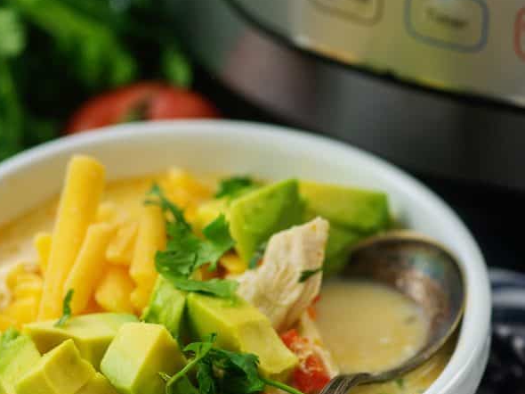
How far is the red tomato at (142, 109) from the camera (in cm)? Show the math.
Edge pixels: (69, 125), (214, 109)
Physical span ≈ 4.6 cm
Span in the image = sqrt((214 - 69)^2 + (125 - 109)^2) = 146 px
Focal length ≈ 2320 px
Depth = focal length * physical span / span in the image = 2320 * 4.6 / 146 = 73.1 cm
